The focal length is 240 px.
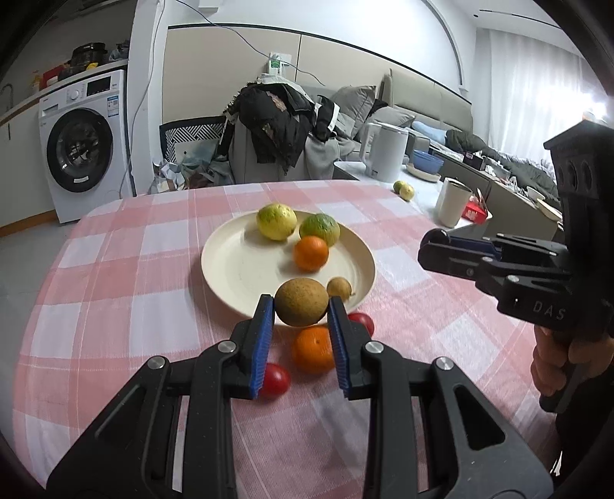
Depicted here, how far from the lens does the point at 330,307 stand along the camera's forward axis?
0.114 metres

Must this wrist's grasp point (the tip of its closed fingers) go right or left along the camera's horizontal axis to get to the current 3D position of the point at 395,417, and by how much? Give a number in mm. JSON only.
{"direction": "right", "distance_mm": 25}

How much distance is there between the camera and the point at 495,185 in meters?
0.881

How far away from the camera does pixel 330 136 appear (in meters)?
1.262

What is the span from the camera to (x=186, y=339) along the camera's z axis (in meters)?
0.187

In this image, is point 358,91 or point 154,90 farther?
point 358,91

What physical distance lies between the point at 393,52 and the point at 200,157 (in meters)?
2.226

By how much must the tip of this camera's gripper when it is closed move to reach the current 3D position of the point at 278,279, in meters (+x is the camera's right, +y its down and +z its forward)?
(-0.024, 0.009, 0.132)

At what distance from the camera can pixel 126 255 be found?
26.0cm

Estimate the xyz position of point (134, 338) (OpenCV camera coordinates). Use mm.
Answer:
(-161, 95, 171)

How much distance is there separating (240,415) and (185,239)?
9.63 inches

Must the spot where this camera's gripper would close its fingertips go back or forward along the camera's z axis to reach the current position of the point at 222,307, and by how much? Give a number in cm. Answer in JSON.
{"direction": "forward", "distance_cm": 9.5}

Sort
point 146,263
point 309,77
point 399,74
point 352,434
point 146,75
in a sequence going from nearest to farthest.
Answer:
1. point 352,434
2. point 146,263
3. point 146,75
4. point 309,77
5. point 399,74

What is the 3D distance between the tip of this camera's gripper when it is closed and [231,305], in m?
0.091

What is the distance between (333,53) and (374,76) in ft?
1.676

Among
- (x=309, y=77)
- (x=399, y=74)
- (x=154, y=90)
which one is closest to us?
(x=154, y=90)

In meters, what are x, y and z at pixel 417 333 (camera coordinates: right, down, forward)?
(0.127, 0.101, 0.216)

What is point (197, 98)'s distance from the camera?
4.793ft

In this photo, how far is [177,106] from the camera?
4.687ft

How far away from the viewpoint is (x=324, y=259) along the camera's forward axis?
0.265 meters

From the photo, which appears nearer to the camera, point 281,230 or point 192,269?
point 192,269

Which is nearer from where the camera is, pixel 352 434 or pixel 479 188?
pixel 352 434

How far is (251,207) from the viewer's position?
40.1 cm

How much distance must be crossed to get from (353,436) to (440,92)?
3.298m

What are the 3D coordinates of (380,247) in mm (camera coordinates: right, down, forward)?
(121, 10, 342)

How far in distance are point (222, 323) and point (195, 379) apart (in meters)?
0.161

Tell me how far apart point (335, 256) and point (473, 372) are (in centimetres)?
22.8
